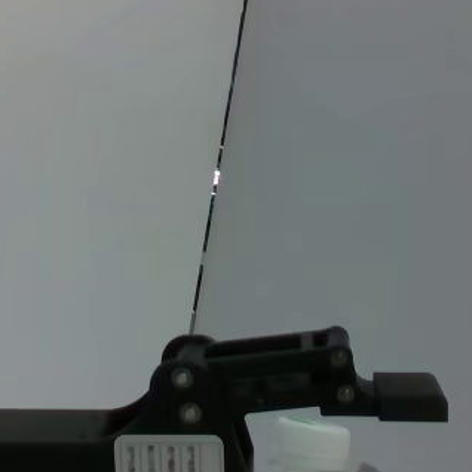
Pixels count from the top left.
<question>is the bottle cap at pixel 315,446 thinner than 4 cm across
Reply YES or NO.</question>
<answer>YES</answer>
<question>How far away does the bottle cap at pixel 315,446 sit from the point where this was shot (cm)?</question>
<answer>36 cm</answer>
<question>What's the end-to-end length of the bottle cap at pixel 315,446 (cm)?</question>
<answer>3 cm</answer>
